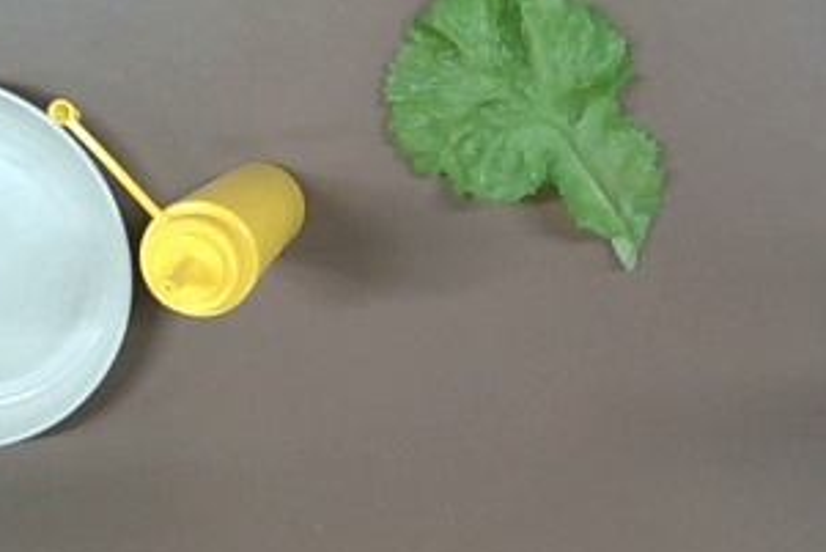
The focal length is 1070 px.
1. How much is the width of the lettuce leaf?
142 millimetres
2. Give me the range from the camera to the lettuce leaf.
533 millimetres
